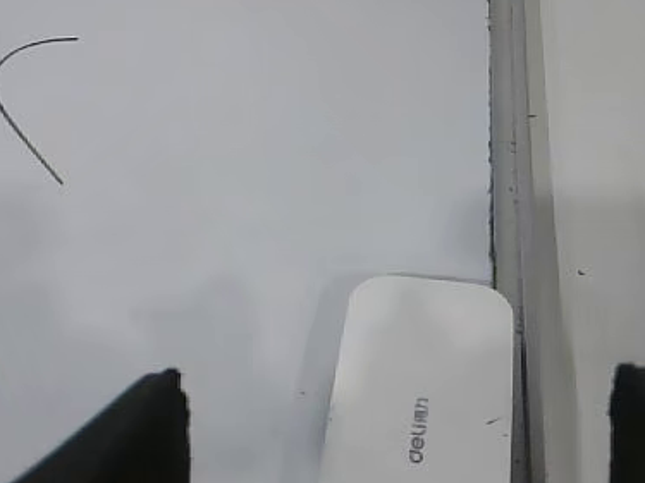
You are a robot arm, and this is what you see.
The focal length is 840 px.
Current distance from fingertips to the eraser (centimetres)? Don't use digits.
seventeen centimetres
